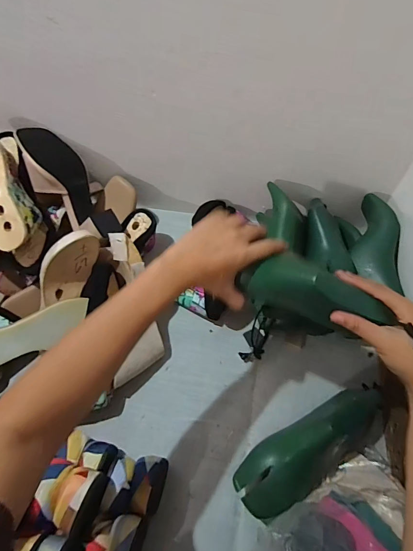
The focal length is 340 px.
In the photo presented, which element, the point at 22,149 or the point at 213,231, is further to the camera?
the point at 22,149

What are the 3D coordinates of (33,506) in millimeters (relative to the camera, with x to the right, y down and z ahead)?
(-200, 262, 451)

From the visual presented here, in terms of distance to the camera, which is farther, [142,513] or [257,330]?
[257,330]

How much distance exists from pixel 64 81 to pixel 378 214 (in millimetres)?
578

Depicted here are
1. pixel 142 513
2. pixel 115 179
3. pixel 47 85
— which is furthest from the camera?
pixel 115 179

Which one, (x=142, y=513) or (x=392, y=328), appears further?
(x=142, y=513)

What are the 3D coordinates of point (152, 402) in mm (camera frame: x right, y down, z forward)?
(-83, 194, 578)

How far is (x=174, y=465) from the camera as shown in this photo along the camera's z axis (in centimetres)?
53.5

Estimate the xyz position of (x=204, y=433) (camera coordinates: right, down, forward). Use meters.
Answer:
(-0.001, 0.230, 0.550)

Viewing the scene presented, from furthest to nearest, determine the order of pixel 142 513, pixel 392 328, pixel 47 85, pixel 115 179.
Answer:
1. pixel 115 179
2. pixel 47 85
3. pixel 142 513
4. pixel 392 328

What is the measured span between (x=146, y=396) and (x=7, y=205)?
0.37 metres

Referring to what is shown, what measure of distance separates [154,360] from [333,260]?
12.91 inches

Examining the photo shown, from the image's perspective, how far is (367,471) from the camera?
0.49 meters

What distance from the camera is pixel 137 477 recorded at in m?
0.50

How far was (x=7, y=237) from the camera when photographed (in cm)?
52.8

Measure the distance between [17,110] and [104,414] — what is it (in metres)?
0.53

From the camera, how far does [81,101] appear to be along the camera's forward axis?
0.56m

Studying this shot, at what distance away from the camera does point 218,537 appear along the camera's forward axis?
1.636 feet

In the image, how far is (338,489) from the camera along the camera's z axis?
472 mm

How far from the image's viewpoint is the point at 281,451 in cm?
49.6

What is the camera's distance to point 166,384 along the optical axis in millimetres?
588

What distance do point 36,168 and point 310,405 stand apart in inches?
22.99

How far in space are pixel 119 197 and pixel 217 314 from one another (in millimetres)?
292
